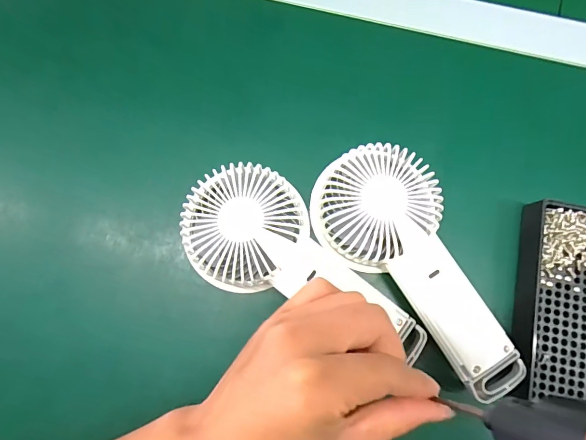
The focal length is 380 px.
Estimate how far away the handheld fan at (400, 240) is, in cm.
25.2
